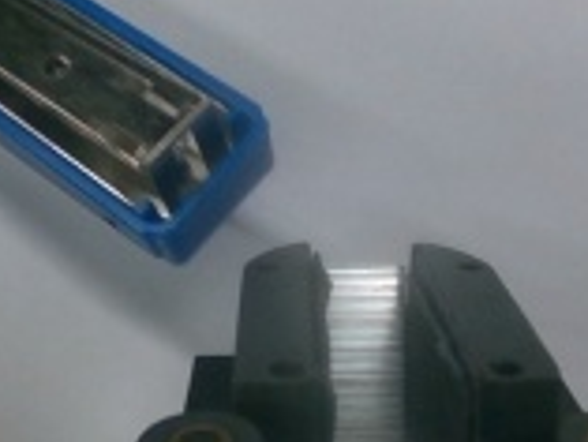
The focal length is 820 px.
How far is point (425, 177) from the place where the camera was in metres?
0.15

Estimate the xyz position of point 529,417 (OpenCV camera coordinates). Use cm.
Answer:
(2.1, 1.7, 7.1)

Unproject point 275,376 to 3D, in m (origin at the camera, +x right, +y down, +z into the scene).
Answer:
(-0.002, 0.014, 0.073)

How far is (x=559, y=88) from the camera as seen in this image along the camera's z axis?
0.506 feet

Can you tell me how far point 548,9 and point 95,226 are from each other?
0.10 metres

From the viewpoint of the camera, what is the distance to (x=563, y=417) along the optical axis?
72 millimetres

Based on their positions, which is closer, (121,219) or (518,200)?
(121,219)

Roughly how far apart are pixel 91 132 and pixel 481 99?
0.08 meters

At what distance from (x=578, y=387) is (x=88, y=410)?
81 mm

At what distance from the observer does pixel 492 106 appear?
154 mm

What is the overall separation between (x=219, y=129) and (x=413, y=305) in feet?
0.13

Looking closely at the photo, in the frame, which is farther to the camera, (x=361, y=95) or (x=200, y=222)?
(x=361, y=95)

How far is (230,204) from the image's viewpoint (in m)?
0.12

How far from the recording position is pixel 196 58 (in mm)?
164

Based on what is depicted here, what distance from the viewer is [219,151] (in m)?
0.11

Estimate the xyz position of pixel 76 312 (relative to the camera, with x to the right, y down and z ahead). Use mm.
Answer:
(-38, 16, 143)

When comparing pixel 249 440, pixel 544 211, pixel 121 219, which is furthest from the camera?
pixel 544 211

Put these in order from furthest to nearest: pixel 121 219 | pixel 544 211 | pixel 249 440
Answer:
pixel 544 211
pixel 121 219
pixel 249 440

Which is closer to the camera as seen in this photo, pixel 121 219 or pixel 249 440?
pixel 249 440

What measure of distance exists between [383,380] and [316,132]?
6.9 cm

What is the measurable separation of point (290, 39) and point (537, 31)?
48mm

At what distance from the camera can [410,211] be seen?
5.75 inches

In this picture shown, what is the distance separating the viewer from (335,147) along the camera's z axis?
6.02 inches
